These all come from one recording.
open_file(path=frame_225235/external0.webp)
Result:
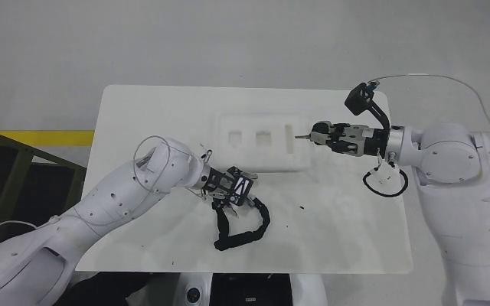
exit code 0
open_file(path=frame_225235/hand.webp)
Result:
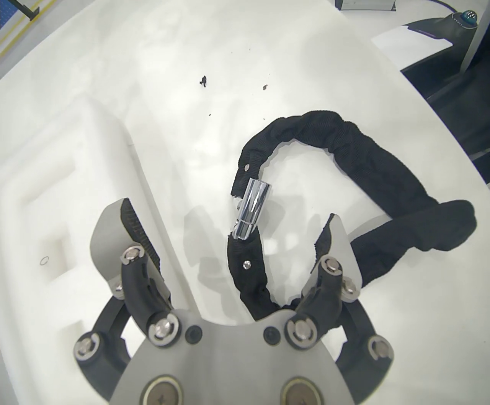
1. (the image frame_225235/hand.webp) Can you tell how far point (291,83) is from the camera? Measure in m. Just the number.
0.189
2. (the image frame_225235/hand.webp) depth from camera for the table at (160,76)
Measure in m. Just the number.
0.228
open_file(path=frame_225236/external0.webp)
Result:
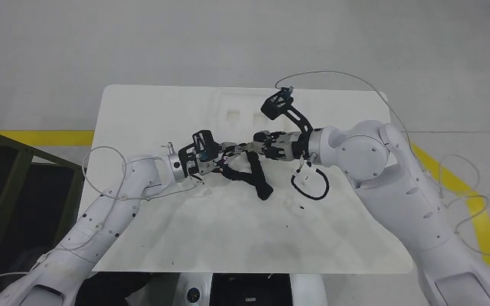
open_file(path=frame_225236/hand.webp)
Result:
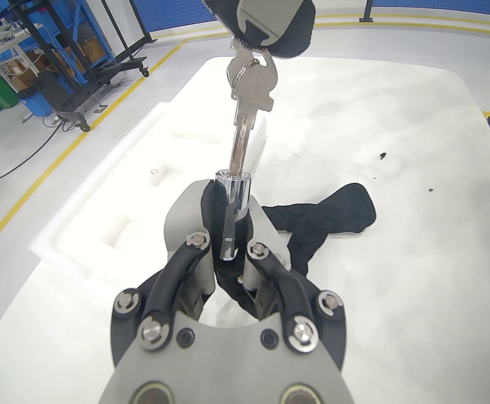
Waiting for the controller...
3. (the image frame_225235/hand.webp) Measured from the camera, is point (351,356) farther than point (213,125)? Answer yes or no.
no
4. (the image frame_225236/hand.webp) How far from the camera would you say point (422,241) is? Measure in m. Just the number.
0.218
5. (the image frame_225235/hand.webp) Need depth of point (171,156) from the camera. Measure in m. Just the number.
0.205
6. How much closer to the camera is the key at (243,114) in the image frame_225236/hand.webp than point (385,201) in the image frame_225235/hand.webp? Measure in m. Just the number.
0.054
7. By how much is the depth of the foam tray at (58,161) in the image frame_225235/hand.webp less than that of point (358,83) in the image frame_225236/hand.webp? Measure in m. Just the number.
0.212
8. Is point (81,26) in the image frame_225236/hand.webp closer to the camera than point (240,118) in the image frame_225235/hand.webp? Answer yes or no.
no
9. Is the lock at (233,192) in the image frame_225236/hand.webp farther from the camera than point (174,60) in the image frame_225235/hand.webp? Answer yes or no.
no
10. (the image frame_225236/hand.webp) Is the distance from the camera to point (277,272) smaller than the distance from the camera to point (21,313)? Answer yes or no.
yes
